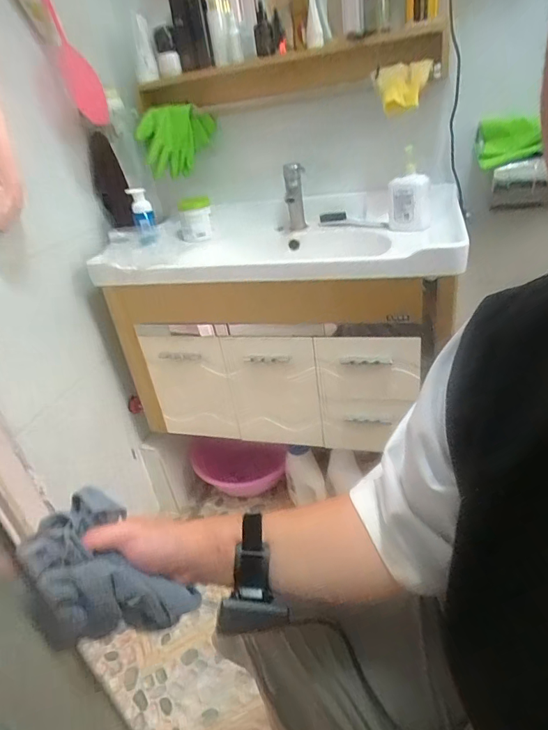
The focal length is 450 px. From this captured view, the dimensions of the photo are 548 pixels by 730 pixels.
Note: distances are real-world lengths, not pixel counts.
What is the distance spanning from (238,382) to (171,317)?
213 mm

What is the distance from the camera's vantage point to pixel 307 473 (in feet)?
4.083

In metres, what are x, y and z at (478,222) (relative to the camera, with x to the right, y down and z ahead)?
(0.516, -0.359, 1.126)

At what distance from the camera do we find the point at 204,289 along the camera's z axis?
37.01 inches

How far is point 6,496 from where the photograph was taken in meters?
0.939

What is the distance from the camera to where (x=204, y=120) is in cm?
116.3

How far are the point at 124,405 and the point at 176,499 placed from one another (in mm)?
349

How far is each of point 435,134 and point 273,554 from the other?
3.188ft

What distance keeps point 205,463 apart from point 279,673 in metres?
0.937

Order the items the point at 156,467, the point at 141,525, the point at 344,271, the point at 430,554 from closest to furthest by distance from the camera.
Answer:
the point at 430,554 → the point at 141,525 → the point at 344,271 → the point at 156,467

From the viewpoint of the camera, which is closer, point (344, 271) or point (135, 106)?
point (344, 271)

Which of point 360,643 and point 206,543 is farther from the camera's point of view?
point 360,643

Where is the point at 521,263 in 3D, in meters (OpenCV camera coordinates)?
(0.664, -0.272, 1.197)

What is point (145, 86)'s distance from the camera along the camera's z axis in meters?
1.105

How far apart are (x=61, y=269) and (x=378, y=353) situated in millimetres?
737

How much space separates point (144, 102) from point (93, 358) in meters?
0.679

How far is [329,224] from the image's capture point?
1.171m

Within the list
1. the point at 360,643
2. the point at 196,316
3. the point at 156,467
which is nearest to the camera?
the point at 360,643

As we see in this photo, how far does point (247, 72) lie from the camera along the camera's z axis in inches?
42.26

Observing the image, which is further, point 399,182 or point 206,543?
point 399,182

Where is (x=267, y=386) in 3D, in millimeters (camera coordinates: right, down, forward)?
(-15, 49, 1026)

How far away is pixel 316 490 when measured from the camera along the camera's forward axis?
1.233 m

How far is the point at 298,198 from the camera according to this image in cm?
114.3
